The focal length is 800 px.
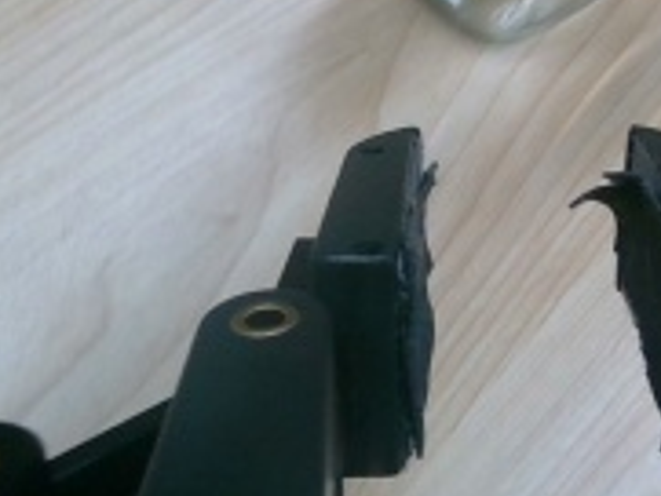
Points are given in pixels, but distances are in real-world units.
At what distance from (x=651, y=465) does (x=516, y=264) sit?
0.196ft

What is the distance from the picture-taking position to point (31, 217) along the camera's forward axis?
198mm

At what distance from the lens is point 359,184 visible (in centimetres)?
9.5

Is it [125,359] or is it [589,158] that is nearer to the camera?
[125,359]

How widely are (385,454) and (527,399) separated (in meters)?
0.116

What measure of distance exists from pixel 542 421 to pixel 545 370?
13 mm

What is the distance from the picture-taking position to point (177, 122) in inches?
8.30

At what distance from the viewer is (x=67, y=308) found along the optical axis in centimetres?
19.1

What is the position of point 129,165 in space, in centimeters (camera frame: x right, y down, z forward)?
(-4.8, -2.1, 20.5)

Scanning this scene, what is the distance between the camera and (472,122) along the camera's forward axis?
0.715 ft

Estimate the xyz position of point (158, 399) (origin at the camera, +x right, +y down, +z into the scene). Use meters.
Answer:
(-0.036, 0.033, 0.185)

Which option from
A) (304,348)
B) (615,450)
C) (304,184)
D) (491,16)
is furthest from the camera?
(491,16)

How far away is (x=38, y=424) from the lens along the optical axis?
0.182 m

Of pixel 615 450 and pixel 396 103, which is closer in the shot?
pixel 615 450

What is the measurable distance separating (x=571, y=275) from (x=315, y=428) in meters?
0.155

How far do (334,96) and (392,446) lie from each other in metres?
0.148

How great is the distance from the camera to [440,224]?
0.205 metres

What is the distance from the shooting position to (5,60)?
0.213 m

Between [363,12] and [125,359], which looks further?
[363,12]

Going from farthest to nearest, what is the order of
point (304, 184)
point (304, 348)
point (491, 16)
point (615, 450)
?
1. point (491, 16)
2. point (304, 184)
3. point (615, 450)
4. point (304, 348)

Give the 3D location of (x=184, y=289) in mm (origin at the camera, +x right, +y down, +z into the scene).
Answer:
(-33, 10, 194)

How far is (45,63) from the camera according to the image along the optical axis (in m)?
0.214

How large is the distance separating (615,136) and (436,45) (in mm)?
59
